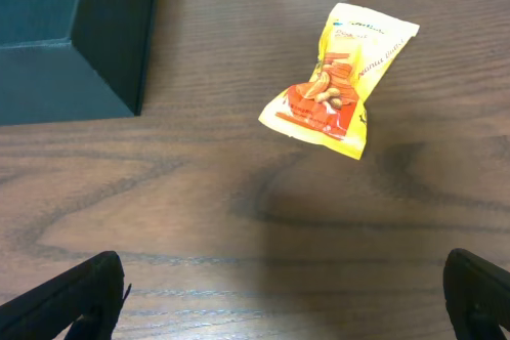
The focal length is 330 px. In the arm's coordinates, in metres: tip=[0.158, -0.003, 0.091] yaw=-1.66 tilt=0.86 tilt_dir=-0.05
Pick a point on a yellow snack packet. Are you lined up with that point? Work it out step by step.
Yellow snack packet: at (314, 113)
Spot straight below the gripper: (287, 290)
Error right in the image ≈ 0.018 m
Error up in the image ≈ 0.096 m
Image right, in the arm's axes = (cos(yaw), sin(yaw)) = (cos(-1.66), sin(-1.66)) = (-0.089, -0.996)
Image up, in the arm's axes = (-sin(yaw), cos(yaw)) = (0.996, -0.089)
Move = error right · image right + error up · image up = 0.018 · (-0.089, -0.996) + 0.096 · (0.996, -0.089) = (0.094, -0.026) m
New position = tip + move = (0.158, -0.003) + (0.094, -0.026) = (0.252, -0.029) m
Length of the move = √(0.094² + (-0.026)²) = 0.098 m
Lined up (within 0.02 m)? 0.098 ≥ 0.02, so no
